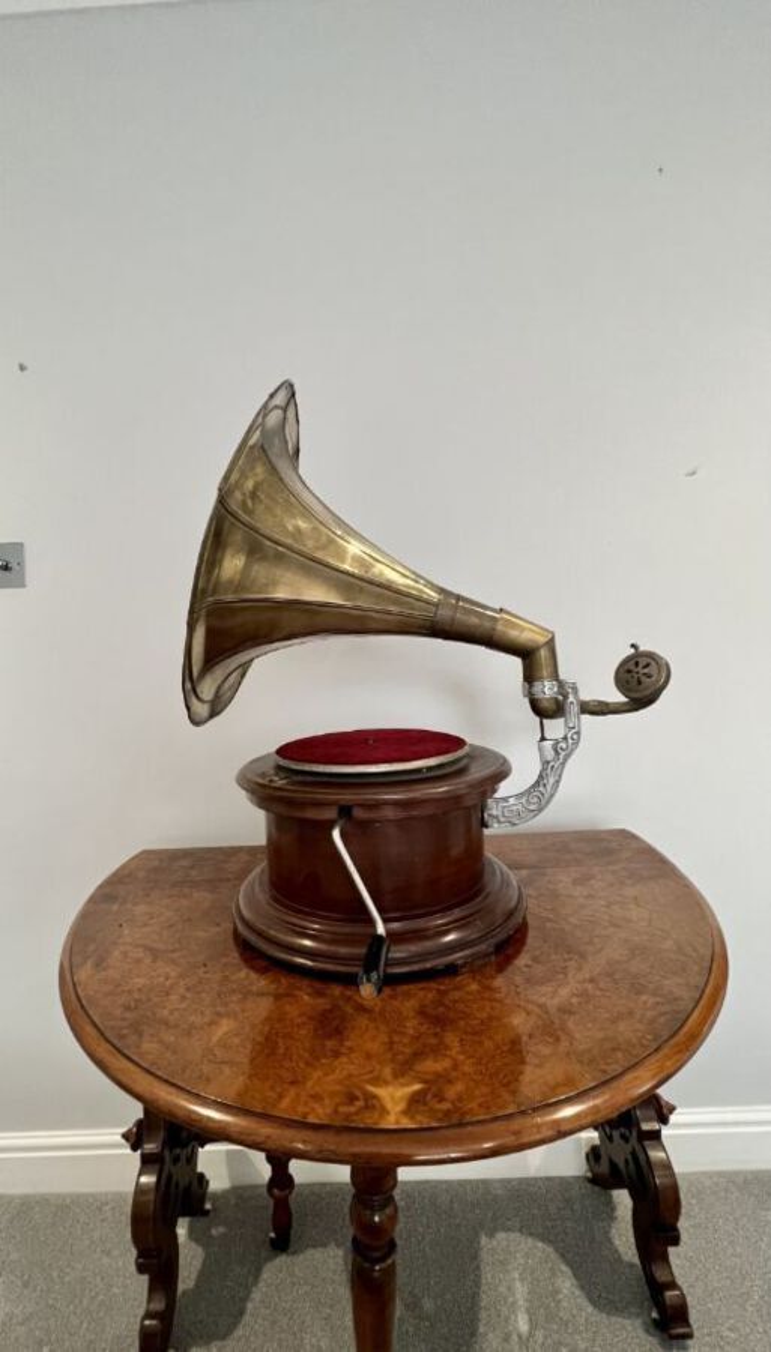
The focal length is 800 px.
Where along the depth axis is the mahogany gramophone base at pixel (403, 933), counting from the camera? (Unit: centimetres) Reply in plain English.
In this image, the depth of the mahogany gramophone base at pixel (403, 933) is roughly 96.5 centimetres.
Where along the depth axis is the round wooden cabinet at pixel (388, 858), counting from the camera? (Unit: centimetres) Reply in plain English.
In this image, the depth of the round wooden cabinet at pixel (388, 858) is roughly 97.0 centimetres.
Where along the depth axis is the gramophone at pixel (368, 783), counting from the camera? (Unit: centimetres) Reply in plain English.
In this image, the depth of the gramophone at pixel (368, 783) is roughly 97.8 centimetres.
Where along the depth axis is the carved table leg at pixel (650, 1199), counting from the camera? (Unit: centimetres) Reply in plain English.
In this image, the depth of the carved table leg at pixel (650, 1199) is roughly 127.3 centimetres.
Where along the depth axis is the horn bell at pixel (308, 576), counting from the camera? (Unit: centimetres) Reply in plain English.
In this image, the depth of the horn bell at pixel (308, 576) is roughly 104.9 centimetres.
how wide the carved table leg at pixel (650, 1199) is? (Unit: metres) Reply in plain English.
The span of the carved table leg at pixel (650, 1199) from edge to edge is 0.125 metres.
